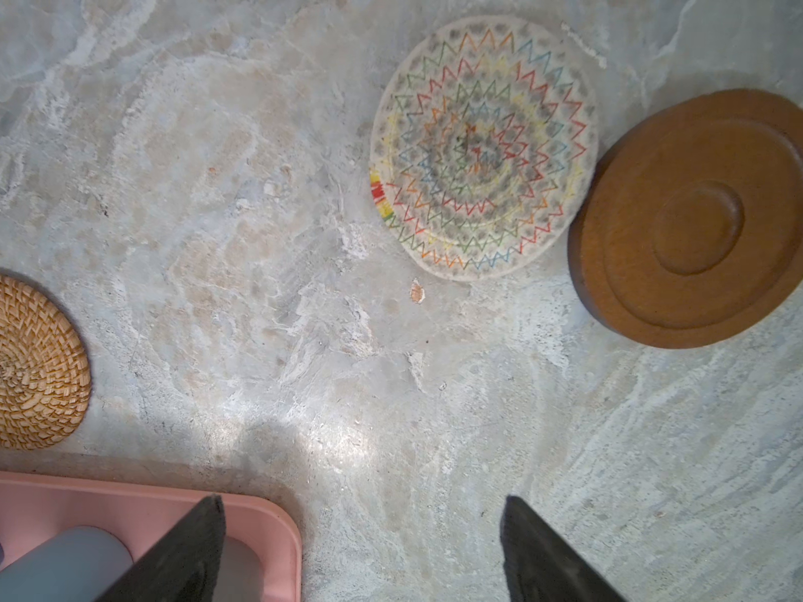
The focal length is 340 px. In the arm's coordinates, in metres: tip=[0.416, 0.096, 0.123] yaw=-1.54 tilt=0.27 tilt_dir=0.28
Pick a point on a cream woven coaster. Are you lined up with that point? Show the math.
Cream woven coaster: at (1, 358)
Going straight down, the gripper lands at: (363, 375)
Offset right in the picture ≈ -0.217 m
Offset up in the picture ≈ 0.010 m
Picture right, in the arm's axes = (cos(yaw), sin(yaw)) = (cos(-1.54), sin(-1.54)) = (0.031, -1.000)
Picture up, in the arm's axes = (-sin(yaw), cos(yaw)) = (1.000, 0.031)
Move = offset right * picture right + offset up * picture up = -0.217 * (0.031, -1.000) + 0.010 * (1.000, 0.031) = (0.003, 0.217) m
Goal = tip + move = (0.416, 0.096) + (0.003, 0.217) = (0.419, 0.313) m
Length of the move = sqrt(0.003^2 + 0.217^2) = 0.217 m
Lined up (within 0.02 m)? 0.217 >= 0.02, so no
